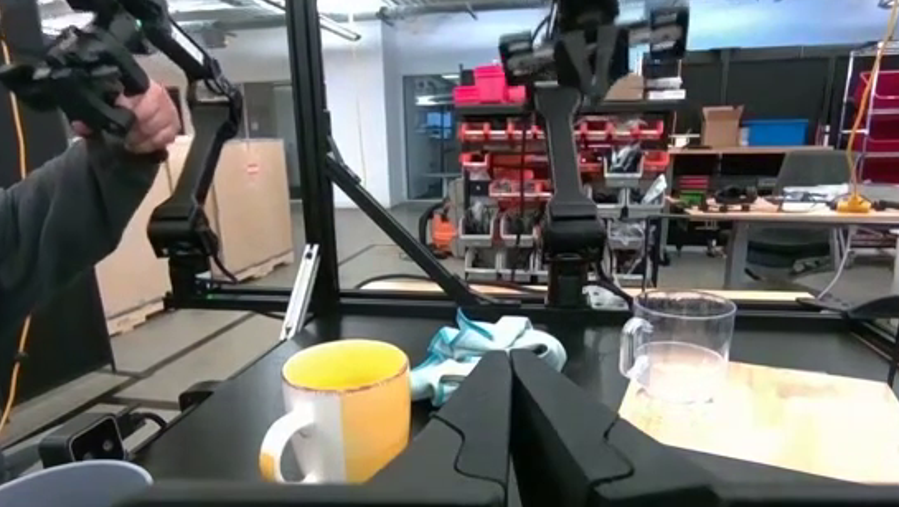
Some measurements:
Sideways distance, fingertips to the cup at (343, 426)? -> left by 8.0 cm
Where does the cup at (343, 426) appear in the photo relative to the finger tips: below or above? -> below
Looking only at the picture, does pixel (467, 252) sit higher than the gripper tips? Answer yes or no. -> yes
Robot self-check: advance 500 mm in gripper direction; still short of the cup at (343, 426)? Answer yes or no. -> no
